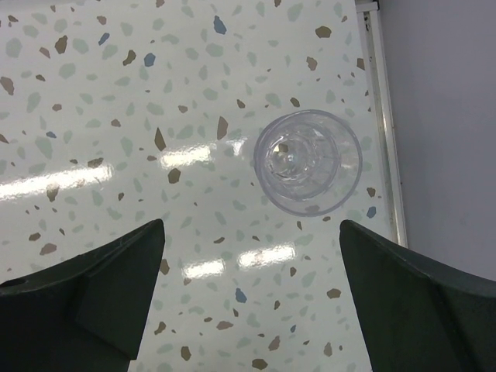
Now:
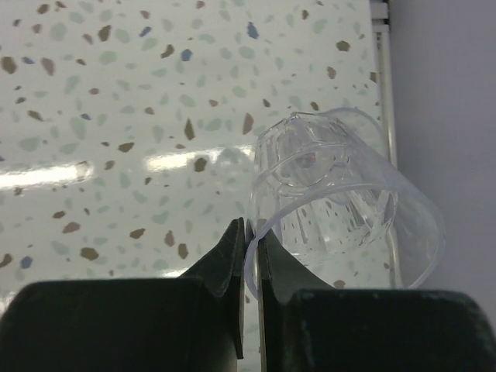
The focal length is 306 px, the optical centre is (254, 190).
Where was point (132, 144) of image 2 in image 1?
[101, 159]
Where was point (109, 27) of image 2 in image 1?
[66, 38]
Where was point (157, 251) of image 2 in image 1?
hidden
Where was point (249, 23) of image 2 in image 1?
[216, 17]
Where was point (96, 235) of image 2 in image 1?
[74, 255]
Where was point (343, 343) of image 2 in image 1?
on the gripper
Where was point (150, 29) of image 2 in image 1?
[109, 35]
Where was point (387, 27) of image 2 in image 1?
[376, 5]
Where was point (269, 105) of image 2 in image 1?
[244, 105]
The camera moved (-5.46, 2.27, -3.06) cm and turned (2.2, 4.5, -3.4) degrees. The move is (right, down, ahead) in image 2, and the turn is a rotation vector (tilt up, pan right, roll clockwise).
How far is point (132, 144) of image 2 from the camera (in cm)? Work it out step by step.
Match in image 1: (101, 159)
Lens distortion: small
Without the rotation = (101, 159) rotated by (-2.2, -4.5, 3.4) degrees = (72, 160)
Disparity in x = 72 − 132 = -60 px
Pixels from centre = 72 − 254 = -182 px
Depth = (focal length × move right − pixels from centre × move ahead) / disparity = (306 × (-5.46) − (-182) × (-3.06)) / (-60) = (-1670.76 − 556.92) / (-60) = -2227.68 / (-60) = 37.1 cm
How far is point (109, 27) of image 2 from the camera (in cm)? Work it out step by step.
Match in image 1: (66, 38)
Lens distortion: small
Without the rotation = (66, 38) rotated by (-2.2, -4.5, 3.4) degrees = (45, 33)
Disparity in x = 45 − 109 = -64 px
Pixels from centre = 45 − 254 = -209 px
Depth = (focal length × move right − pixels from centre × move ahead) / disparity = (306 × (-5.46) − (-209) × (-3.06)) / (-64) = (-1670.76 − 639.54) / (-64) = -2310.3 / (-64) = 36.1 cm
